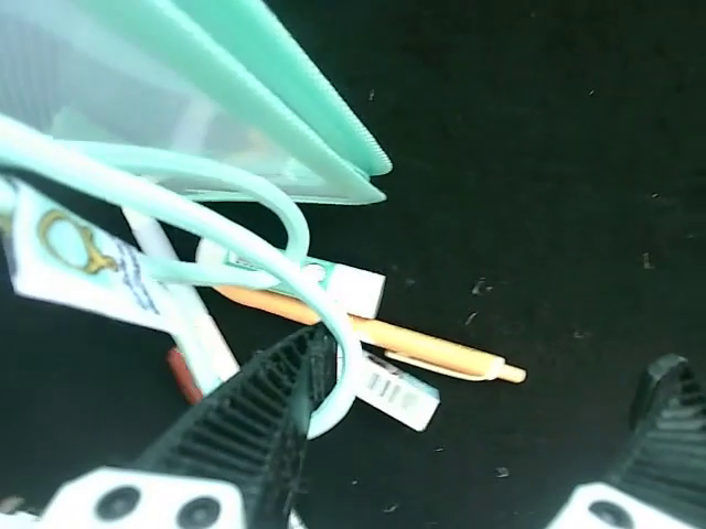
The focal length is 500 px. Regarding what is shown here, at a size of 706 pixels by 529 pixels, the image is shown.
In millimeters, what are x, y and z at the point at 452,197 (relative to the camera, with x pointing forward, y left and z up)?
(234, -49, 27)

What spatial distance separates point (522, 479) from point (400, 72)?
0.656 feet

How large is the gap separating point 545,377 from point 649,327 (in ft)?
0.164

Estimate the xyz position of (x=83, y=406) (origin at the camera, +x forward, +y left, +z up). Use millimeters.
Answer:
(269, 141, -80)

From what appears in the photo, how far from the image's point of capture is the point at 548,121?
0.741 feet

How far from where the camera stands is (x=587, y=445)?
0.231 meters

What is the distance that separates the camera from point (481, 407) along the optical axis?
238 millimetres

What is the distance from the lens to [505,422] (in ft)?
0.775

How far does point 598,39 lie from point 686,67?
0.129 ft

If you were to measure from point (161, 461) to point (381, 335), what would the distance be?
5.86 inches

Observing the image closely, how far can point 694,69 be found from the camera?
21.6cm

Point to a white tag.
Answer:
(77, 265)

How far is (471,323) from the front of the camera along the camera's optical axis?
0.772 feet

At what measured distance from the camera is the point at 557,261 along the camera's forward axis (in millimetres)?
229

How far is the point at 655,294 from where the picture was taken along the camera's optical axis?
0.223 metres
